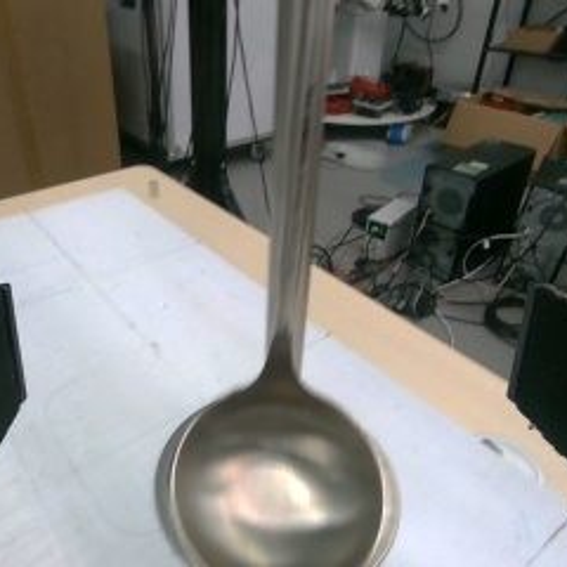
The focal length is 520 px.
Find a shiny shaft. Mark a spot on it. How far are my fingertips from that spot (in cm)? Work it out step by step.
Where the fingertips would meet: at (250, 312), depth ≈ 11.2 cm
Shiny shaft: at (296, 190), depth ≈ 19.9 cm
Ahead = object depth - fingertip depth = 19.9 - 11.2 = 8.7 cm
Right of the fingertips ≈ 2.5 cm
Down from the fingertips ≈ -4.2 cm
Total distance = √(ahead² + right² + down²) = √(8.7² + 2.5² + (-4.2)²) = 10.0 cm
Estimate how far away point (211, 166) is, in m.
1.495
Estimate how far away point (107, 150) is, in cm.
210.0
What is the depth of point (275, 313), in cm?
23.7
